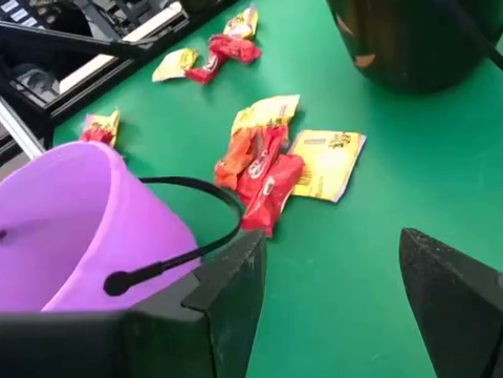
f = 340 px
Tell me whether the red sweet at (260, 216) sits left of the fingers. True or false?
true
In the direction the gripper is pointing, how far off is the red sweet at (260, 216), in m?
about 0.190 m
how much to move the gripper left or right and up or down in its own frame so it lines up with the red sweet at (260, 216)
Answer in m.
0.050 m left; 0.081 m down
